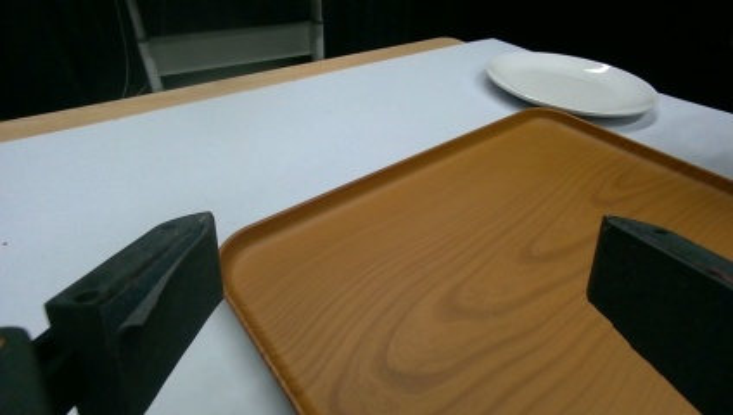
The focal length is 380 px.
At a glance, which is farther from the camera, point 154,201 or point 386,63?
point 386,63

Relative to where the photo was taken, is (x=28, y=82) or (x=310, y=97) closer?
(x=310, y=97)

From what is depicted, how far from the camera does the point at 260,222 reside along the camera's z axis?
0.816 feet

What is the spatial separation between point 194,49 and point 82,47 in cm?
38.6

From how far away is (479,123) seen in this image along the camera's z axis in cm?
40.4

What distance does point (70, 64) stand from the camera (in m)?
1.29

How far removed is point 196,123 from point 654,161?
1.440 feet

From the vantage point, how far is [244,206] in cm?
28.1

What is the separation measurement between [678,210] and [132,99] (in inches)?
22.58

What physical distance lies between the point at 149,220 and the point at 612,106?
1.599ft

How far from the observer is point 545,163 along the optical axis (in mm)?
340

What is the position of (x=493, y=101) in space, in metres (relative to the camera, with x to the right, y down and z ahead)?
(0.153, -0.129, 0.452)

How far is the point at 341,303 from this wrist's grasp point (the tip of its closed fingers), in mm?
114

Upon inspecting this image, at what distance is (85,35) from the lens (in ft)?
4.44

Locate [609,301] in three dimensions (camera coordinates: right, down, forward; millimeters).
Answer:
(56, 22, 86)

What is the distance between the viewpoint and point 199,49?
1.57 meters

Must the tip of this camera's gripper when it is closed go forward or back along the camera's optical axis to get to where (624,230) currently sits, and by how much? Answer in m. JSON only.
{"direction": "back", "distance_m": 0.032}

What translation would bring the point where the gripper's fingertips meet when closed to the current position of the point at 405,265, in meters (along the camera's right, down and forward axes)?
(0.015, 0.029, 0.126)

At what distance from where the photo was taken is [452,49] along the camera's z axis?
23.93 inches

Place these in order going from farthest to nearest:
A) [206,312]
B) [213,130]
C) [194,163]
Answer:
[213,130] → [194,163] → [206,312]

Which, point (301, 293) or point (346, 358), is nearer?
point (346, 358)

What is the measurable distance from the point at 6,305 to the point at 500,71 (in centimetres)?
53.3

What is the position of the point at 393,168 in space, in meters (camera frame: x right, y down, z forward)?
(0.022, -0.032, 0.306)

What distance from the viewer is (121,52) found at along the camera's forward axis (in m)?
1.44

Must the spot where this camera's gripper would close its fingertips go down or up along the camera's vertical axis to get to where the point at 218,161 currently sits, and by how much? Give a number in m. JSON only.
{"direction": "up", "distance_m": 0.048}

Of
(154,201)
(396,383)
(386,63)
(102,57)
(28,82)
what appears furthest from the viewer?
(102,57)

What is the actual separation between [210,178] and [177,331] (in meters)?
0.26
